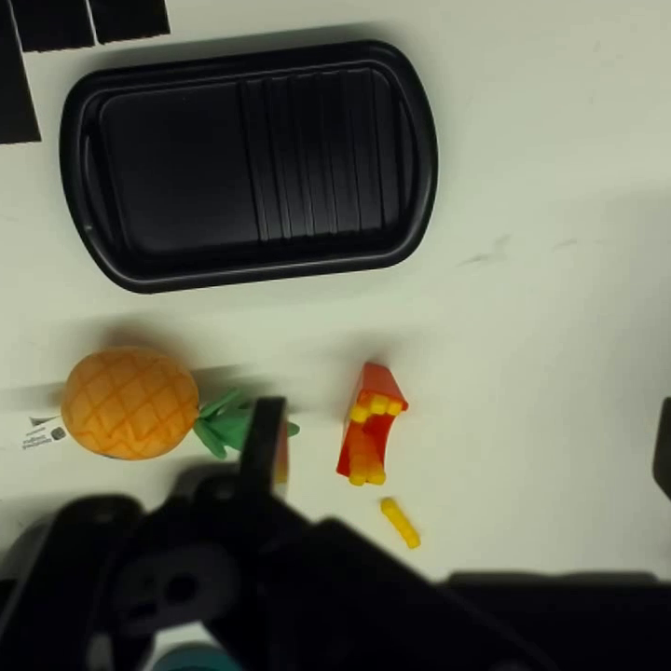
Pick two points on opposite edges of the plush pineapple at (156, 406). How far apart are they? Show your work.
Physical span ≈ 7.6 cm
Edges: (156, 352), (156, 456)
Apparent span = 456 − 352 = 104 px
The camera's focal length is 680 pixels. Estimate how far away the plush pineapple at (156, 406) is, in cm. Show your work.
Distance from the camera = focal length × physical span ÷ apparent span = 680 × 7.6 ÷ 104 = 49.7 cm
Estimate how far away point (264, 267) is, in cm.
50.0
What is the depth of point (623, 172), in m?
0.50
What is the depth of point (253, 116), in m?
0.47
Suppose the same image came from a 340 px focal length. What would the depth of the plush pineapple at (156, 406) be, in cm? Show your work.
Distance from the camera = focal length × physical span ÷ apparent span = 340 × 7.6 ÷ 104 = 24.8 cm
